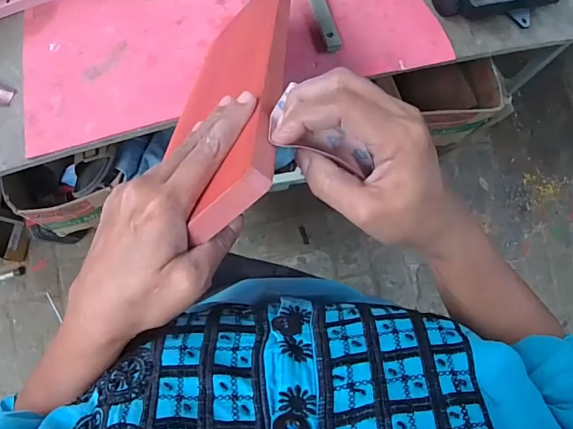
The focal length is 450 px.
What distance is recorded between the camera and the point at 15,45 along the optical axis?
57.3cm

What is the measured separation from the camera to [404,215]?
240 millimetres

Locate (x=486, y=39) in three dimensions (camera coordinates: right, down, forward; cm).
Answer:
(31.2, -26.2, 60.9)

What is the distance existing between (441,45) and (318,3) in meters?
0.191

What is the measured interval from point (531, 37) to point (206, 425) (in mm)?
720

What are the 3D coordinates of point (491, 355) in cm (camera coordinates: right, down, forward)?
(12.7, 8.9, 25.0)

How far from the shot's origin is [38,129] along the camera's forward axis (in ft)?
1.823

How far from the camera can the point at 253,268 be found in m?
0.615

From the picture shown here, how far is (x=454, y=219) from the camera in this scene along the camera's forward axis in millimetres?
252

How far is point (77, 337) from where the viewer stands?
0.246 metres

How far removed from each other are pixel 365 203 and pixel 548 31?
0.629 meters

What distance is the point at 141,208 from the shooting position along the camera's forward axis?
0.230 m

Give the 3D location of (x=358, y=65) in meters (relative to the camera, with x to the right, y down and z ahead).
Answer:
(0.100, -0.202, 0.588)

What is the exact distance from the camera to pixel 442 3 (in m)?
0.590

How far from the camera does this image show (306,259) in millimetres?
1269
